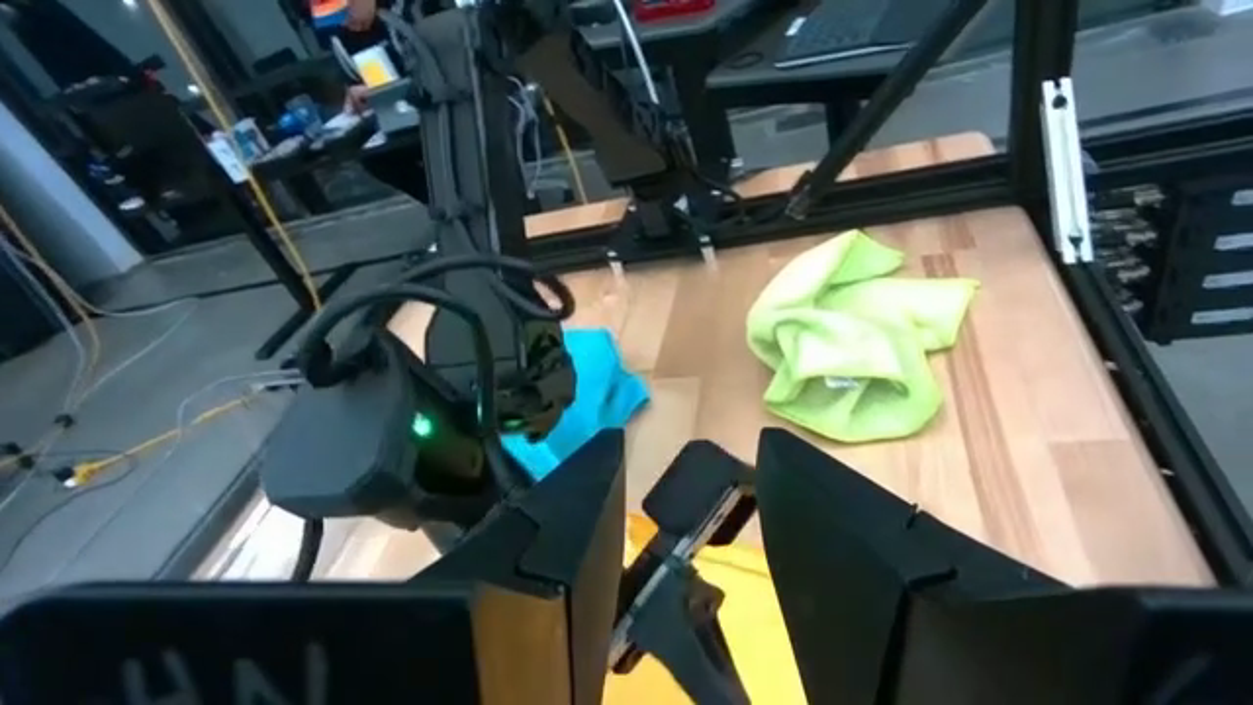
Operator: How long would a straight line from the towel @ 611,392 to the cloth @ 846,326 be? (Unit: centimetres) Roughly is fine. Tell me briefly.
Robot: A string stretched from the towel @ 611,392 to the cloth @ 846,326 would measure 19cm.
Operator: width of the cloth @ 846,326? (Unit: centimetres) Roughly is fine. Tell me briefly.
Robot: To fit around the cloth @ 846,326, the fingers should spread 15cm.
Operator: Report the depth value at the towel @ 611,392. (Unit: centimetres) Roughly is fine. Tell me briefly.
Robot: The distance between the lens and the towel @ 611,392 is 53cm.
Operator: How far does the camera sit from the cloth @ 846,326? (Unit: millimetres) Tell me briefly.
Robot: The cloth @ 846,326 lies at roughly 479mm from the camera.
